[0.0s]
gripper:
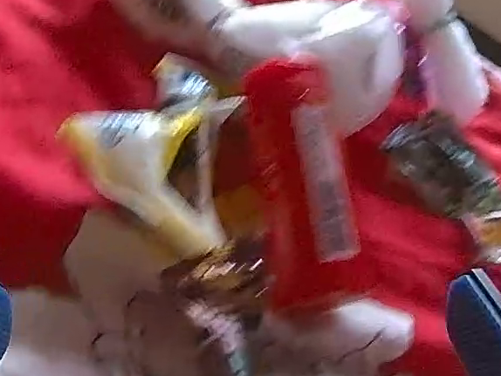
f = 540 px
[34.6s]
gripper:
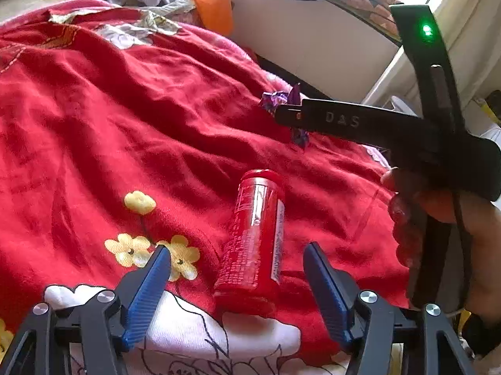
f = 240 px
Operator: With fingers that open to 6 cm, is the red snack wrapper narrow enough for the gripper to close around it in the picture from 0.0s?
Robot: Yep.
